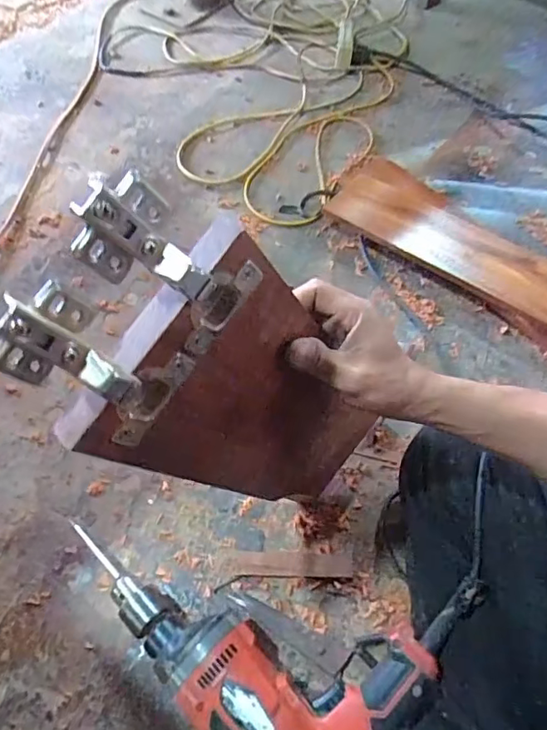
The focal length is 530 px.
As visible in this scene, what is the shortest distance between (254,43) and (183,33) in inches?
6.83

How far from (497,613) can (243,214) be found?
0.700 metres

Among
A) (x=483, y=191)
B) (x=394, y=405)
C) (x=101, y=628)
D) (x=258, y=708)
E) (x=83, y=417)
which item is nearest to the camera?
(x=83, y=417)

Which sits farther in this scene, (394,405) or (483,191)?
(483,191)

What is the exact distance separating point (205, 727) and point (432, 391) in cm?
35.8

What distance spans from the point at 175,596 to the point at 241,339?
374mm

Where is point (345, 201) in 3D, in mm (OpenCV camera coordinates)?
(115, -261, 844)

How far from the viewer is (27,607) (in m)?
0.584

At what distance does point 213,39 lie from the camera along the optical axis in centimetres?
123.1

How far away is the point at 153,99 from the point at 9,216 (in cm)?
41.4

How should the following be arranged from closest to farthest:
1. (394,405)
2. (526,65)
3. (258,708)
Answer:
1. (394,405)
2. (258,708)
3. (526,65)

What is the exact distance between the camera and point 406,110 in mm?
1090

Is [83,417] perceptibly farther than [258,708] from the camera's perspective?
No

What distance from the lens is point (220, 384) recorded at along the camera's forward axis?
349 mm

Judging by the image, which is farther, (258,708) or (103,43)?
(103,43)

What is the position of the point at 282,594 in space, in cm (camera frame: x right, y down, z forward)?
(1.0, 25.4, 58.9)

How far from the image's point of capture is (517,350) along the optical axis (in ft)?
2.499

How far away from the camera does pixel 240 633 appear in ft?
1.666

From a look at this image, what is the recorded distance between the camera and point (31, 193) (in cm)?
95.1

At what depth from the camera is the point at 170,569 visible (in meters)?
0.599

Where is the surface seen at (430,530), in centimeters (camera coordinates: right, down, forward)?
(15.5, 16.3, 52.3)

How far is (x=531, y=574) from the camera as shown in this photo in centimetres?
48.1

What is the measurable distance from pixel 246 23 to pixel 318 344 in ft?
3.869
